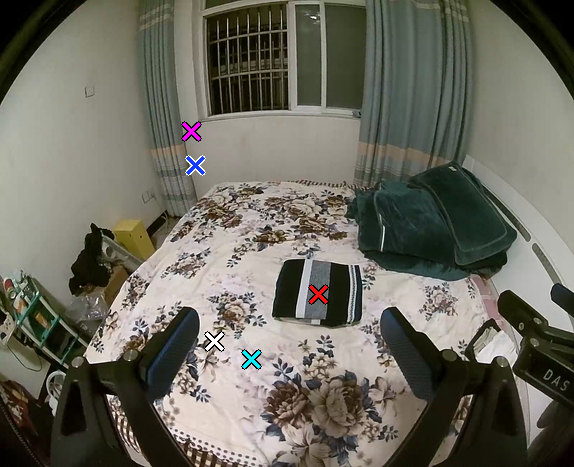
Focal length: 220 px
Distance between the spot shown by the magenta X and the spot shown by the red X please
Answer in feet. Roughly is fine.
5 feet
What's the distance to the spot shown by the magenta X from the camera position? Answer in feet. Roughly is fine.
5 feet
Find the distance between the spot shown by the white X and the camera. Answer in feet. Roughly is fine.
2 feet
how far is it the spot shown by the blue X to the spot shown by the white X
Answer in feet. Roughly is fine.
5 feet
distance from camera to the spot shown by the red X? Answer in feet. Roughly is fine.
2 feet
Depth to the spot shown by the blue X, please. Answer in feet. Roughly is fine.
6 feet
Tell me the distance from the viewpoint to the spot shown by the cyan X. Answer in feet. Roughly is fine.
2 feet
